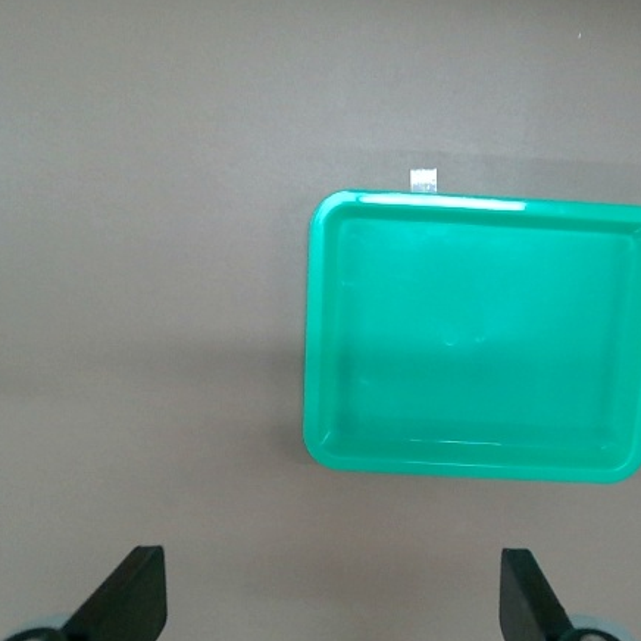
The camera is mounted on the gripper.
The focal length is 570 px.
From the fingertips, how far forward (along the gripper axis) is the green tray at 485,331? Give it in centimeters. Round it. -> Approx. 40 centimeters.
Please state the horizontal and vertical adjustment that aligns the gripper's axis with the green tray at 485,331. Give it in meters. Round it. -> Right by 0.12 meters; up by 0.04 meters.
